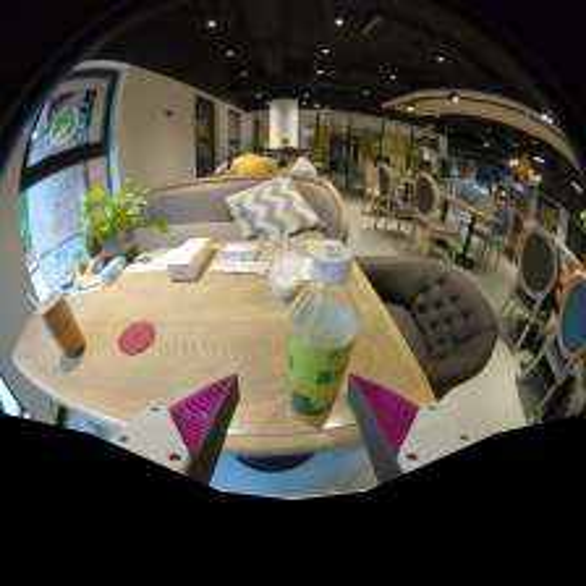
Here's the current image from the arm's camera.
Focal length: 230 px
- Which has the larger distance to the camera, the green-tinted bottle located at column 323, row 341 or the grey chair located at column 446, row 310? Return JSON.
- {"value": "grey chair"}
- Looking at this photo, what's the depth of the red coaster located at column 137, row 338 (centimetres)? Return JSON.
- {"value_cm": 35.7}
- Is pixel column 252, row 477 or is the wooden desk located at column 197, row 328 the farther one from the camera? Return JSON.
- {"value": "pixel column 252, row 477"}
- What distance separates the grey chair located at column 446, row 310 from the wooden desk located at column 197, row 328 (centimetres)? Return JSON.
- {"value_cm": 76.8}
